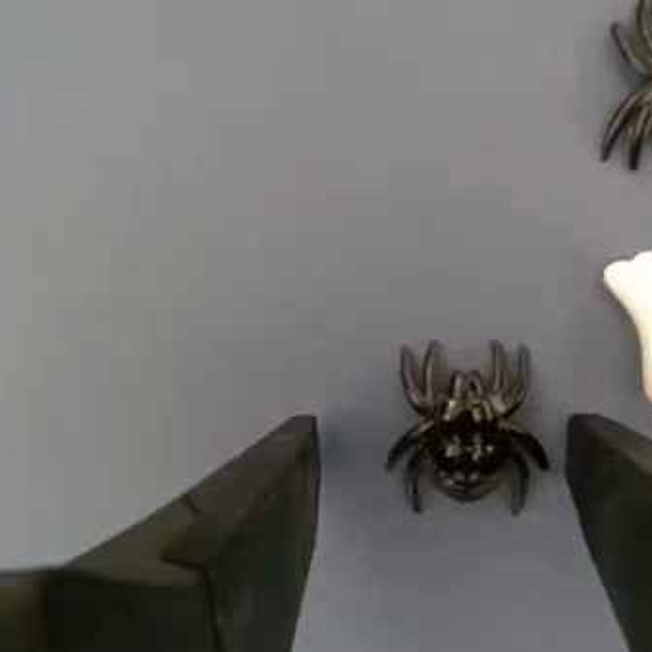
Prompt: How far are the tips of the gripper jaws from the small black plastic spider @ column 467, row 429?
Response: 0.6 centimeters

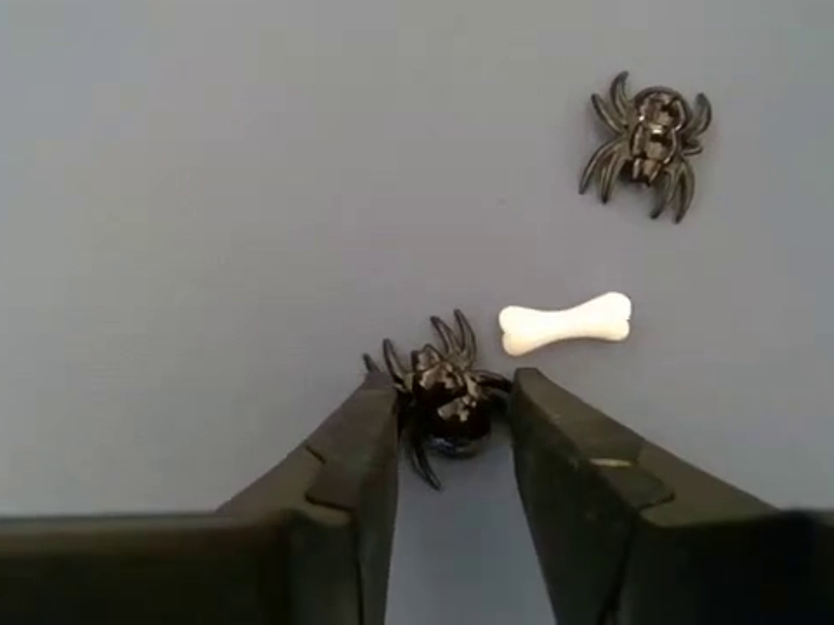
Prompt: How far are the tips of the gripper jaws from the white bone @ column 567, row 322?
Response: 2.8 centimeters

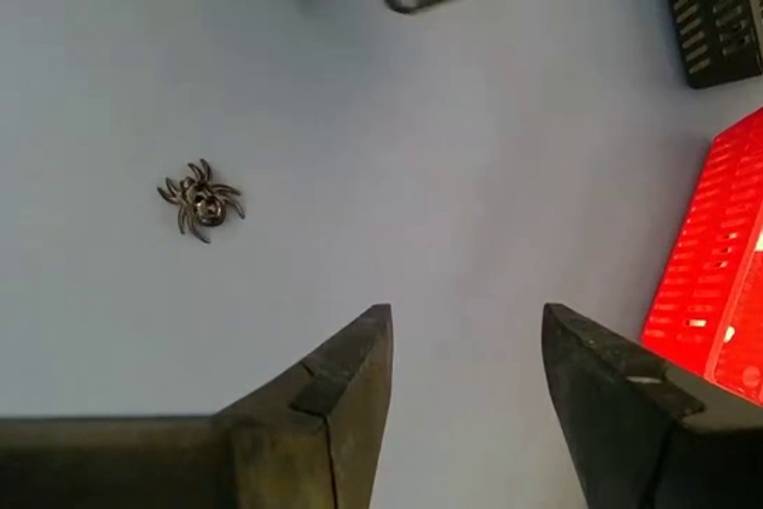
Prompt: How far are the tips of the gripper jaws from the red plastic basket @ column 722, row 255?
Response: 15.2 centimeters

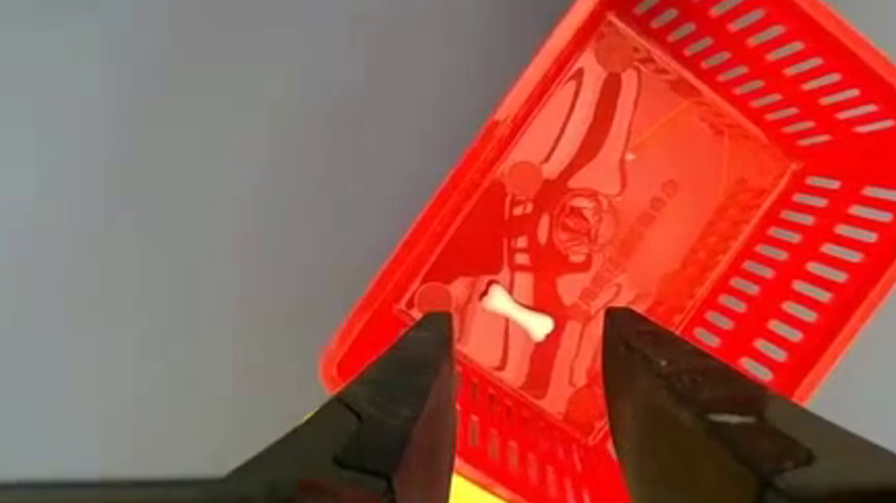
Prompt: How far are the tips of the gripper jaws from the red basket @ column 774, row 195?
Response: 15.8 centimeters

